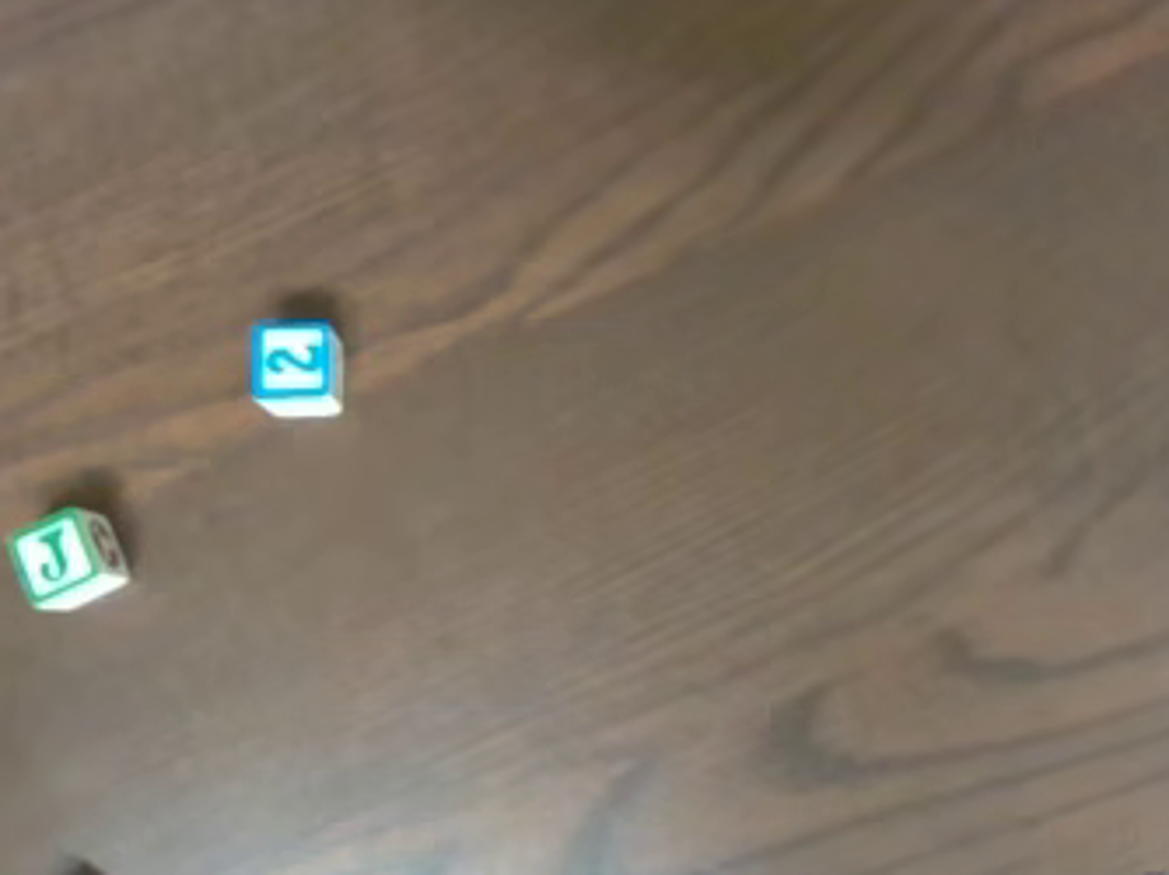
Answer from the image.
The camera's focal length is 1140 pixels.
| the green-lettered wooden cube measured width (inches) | 1.4 |
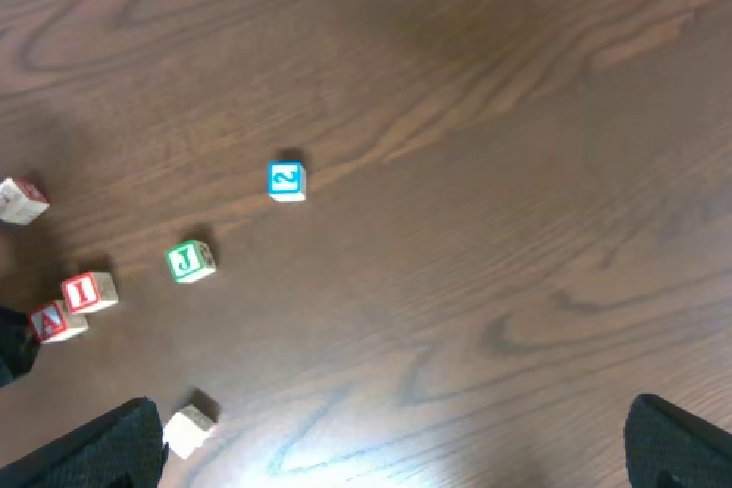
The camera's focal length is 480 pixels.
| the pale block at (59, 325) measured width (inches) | 1.4 |
